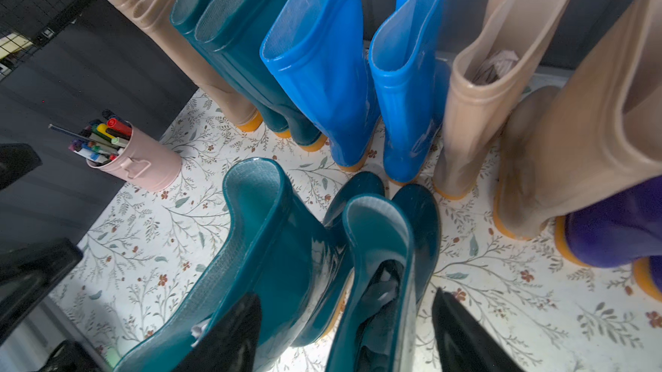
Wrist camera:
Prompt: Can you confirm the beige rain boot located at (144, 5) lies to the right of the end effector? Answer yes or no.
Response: No.

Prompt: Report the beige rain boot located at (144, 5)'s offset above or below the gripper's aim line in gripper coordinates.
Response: Up 11.3 centimetres.

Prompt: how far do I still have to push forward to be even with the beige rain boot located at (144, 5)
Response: Approx. 31.8 centimetres.

